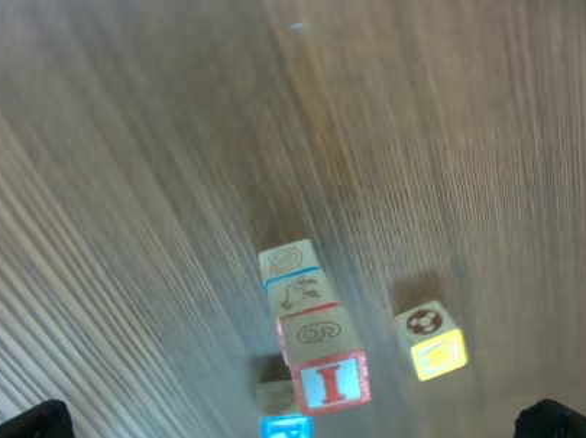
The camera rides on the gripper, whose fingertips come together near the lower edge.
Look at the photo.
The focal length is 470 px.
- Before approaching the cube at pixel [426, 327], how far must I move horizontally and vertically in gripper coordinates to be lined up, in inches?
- Shift 2.8 inches right and 3.3 inches down.
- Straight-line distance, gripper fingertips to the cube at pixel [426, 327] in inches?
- About 7.6 inches from the cube at pixel [426, 327].
